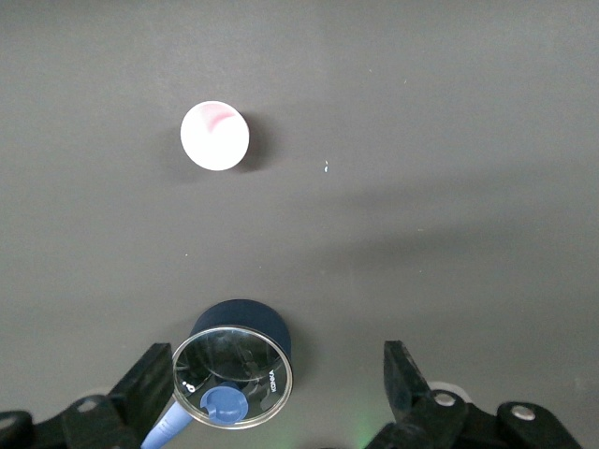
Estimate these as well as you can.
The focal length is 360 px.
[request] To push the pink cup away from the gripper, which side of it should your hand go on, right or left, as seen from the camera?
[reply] right
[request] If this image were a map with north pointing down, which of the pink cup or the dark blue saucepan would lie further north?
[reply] the dark blue saucepan
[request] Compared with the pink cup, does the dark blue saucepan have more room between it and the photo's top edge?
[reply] yes
